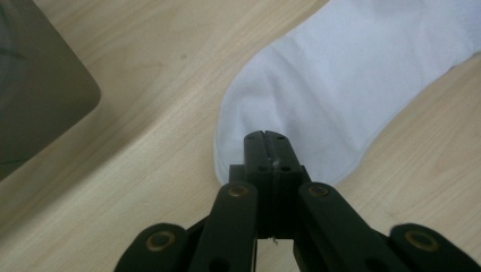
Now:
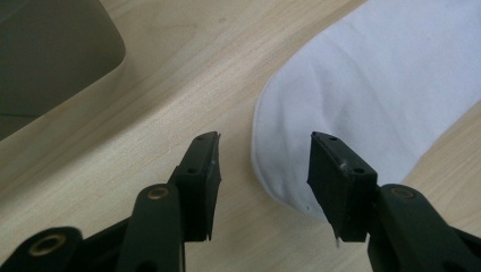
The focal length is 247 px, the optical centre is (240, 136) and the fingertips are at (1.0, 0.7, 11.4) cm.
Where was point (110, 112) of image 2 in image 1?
[93, 147]
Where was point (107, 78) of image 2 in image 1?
[87, 118]
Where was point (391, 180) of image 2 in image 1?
[336, 174]
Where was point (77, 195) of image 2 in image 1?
[71, 222]
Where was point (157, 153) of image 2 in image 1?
[137, 179]
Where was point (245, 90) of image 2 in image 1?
[209, 116]
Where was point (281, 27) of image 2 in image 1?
[236, 58]
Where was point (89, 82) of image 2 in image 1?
[72, 124]
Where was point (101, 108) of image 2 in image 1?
[85, 144]
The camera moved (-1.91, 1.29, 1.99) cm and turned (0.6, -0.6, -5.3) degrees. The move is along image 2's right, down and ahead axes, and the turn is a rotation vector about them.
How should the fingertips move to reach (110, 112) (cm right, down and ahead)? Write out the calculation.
In image 1: (93, 147)
Lens distortion: small
Without the rotation = (93, 147) rotated by (-0.6, 0.6, 5.3) degrees = (96, 136)
Parallax in y = 136 - 112 = 24 px
Pixels from centre = 136 - 136 = 0 px
Depth = (focal length * move down - pixels from centre * move ahead) / parallax = (247 * 1.29 - 0 * 1.99) / 24 = (318.63 - 0) / 24 = 318.63 / 24 = 13.3 cm
Right of the camera = (x - centre x) * depth / focal length = (110 - 240) * 13.3 / 247 = -7.0 cm
Down from the camera = (y - centre y) * depth / focal length = (112 - 136) * 13.3 / 247 = -1.3 cm
From the fingertips = (right, down, depth) - fingertips = (-7.0, -1.3, 13.3) - (1.0, 0.7, 11.4) = (-8.0, -2.0, 1.9) cm
Between the fingers? no
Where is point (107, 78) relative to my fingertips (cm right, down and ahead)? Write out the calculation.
In image 1: (87, 118)
Lens distortion: small
Without the rotation = (87, 118) rotated by (-0.6, 0.6, 5.3) degrees = (93, 107)
Parallax in y = 107 - 78 = 29 px
Pixels from centre = 107 - 136 = -29 px
Depth = (focal length * move down - pixels from centre * move ahead) / parallax = (247 * 1.29 - (-29) * 1.99) / 29 = (318.63 - (-57.71)) / 29 = 376.34 / 29 = 13.0 cm
Right of the camera = (x - centre x) * depth / focal length = (107 - 240) * 13.0 / 247 = -7.0 cm
Down from the camera = (y - centre y) * depth / focal length = (78 - 136) * 13.0 / 247 = -3.1 cm
From the fingertips = (right, down, depth) - fingertips = (-7.0, -3.1, 13.0) - (1.0, 0.7, 11.4) = (-8.0, -3.8, 1.6) cm
Between the fingers? no
